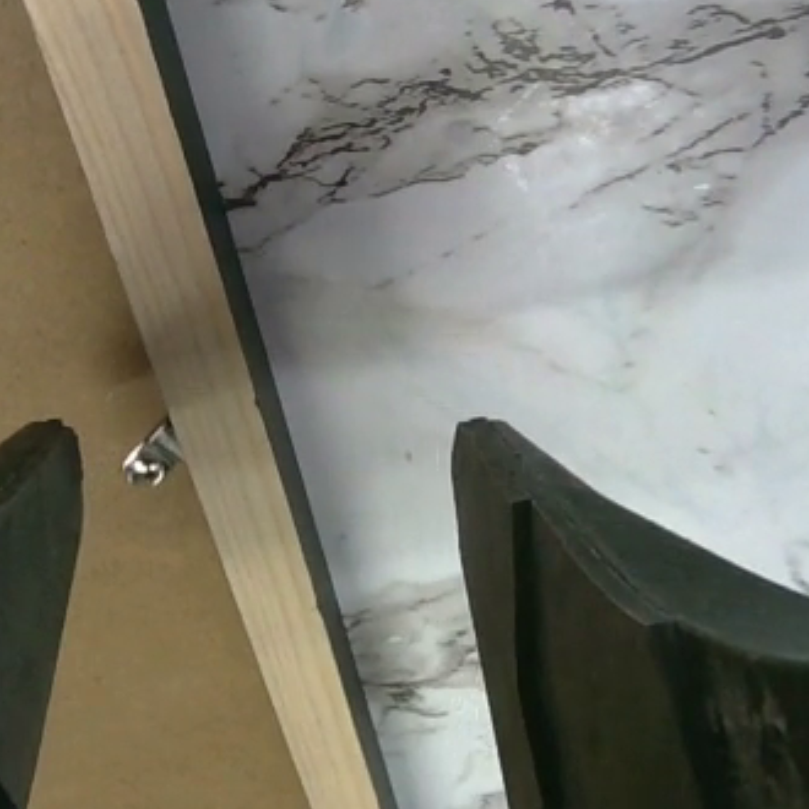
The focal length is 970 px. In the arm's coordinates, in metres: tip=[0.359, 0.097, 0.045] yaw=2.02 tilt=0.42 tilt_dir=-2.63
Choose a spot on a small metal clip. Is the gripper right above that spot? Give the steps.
Small metal clip: at (158, 454)
Going straight down, the gripper lands at: (274, 387)
Error right in the image ≈ -0.023 m
Error up in the image ≈ -0.019 m
Image right, in the arm's axes = (cos(yaw), sin(yaw)) = (cos(2.02), sin(2.02)) = (-0.434, 0.901)
Image up, in the arm's axes = (-sin(yaw), cos(yaw)) = (-0.901, -0.434)
Move = error right · image right + error up · image up = -0.023 · (-0.434, 0.901) + (-0.019) · (-0.901, -0.434) = (0.027, -0.012) m
Target = tip + move = (0.359, 0.097) + (0.027, -0.012) = (0.386, 0.085) m
Length of the move = √(0.027² + (-0.012)²) = 0.030 m
Lined up (within 0.02 m)? 0.030 ≥ 0.02, so no
